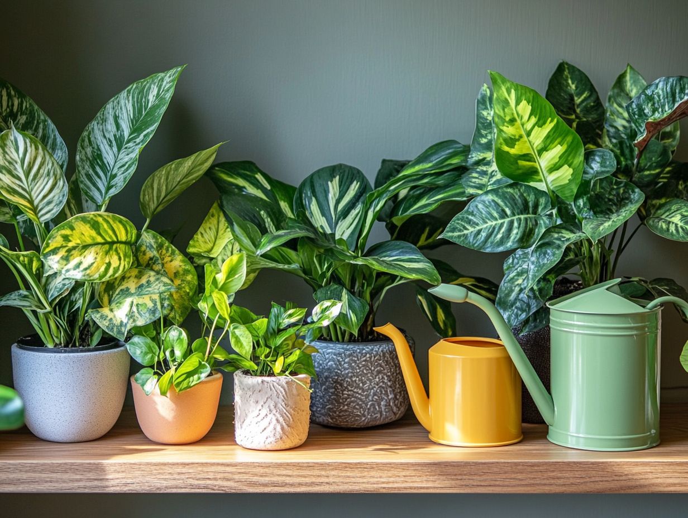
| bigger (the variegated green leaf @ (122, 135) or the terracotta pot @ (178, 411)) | the variegated green leaf |
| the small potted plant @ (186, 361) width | 4.8 inches |
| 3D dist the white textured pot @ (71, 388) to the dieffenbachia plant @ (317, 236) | 13.9 inches |
